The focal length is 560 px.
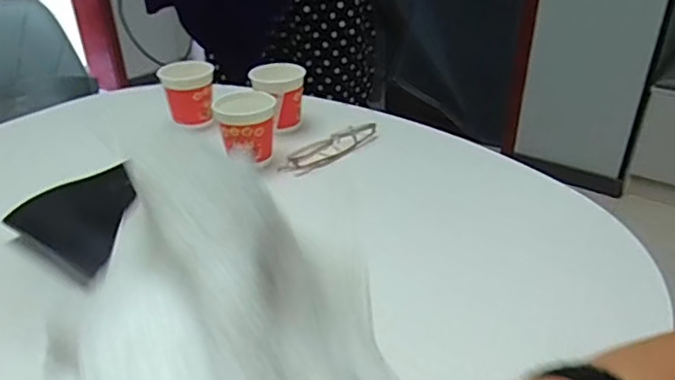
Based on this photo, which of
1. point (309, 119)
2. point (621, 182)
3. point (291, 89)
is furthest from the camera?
point (621, 182)

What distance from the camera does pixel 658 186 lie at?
97.12 inches

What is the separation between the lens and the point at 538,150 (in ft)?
8.660

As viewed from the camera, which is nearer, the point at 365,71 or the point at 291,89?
the point at 291,89

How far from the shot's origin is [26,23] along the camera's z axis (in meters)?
1.122

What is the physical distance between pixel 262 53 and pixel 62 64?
0.389 m

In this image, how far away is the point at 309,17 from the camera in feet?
3.720

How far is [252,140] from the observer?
0.616 meters

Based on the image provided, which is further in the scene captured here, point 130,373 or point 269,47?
point 269,47

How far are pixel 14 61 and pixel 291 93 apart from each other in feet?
2.187

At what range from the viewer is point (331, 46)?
1.188m

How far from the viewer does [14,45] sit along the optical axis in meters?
1.085

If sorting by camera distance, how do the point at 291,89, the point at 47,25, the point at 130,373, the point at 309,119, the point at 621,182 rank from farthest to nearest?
the point at 621,182 → the point at 47,25 → the point at 309,119 → the point at 291,89 → the point at 130,373

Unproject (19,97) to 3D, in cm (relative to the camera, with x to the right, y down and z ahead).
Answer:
(-52.7, -15.3, 92.8)

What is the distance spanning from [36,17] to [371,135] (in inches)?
32.49

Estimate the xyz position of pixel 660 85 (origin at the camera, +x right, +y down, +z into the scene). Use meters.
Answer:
(1.340, -0.434, 2.324)

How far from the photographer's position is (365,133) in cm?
71.7

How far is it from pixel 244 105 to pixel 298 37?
0.575 meters

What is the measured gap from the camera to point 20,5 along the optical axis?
1165mm

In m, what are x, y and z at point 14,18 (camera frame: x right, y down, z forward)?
(-0.653, -0.346, 1.133)

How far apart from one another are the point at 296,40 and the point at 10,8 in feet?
1.938

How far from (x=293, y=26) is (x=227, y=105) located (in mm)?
574

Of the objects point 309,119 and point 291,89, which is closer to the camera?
point 291,89
